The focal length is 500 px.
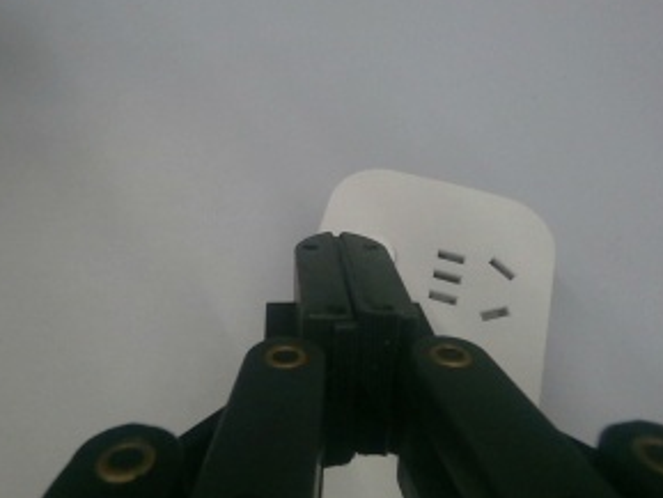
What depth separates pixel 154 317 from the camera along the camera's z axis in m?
0.168

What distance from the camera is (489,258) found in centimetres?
14.8

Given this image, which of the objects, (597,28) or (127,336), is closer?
(127,336)

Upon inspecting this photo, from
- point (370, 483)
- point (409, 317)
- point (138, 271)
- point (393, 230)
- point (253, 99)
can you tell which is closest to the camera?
point (409, 317)

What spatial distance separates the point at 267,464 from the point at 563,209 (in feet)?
0.572

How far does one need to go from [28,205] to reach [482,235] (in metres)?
0.167

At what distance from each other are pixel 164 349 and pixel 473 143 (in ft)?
0.468

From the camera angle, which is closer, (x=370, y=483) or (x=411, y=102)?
(x=370, y=483)

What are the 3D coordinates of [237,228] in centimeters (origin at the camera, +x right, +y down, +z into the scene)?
(-3.6, -0.8, 18.5)

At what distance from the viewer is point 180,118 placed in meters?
0.206

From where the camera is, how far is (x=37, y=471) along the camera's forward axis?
14.5 centimetres

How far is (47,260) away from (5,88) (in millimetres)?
94

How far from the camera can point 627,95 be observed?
0.220 m

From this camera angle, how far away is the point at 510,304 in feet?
0.467

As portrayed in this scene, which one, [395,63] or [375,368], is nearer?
[375,368]

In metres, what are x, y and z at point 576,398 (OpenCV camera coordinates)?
(0.076, 0.047, 0.165)

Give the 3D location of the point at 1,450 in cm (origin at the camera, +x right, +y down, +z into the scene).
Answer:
(-10.4, 6.4, 14.7)

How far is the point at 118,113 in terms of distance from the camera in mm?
206

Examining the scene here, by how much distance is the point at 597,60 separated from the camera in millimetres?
228

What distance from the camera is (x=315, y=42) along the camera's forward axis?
0.744 feet

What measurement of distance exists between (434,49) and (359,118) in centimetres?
5.3

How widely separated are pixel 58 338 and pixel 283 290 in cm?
7.9

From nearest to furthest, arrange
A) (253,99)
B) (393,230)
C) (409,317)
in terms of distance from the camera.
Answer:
(409,317), (393,230), (253,99)
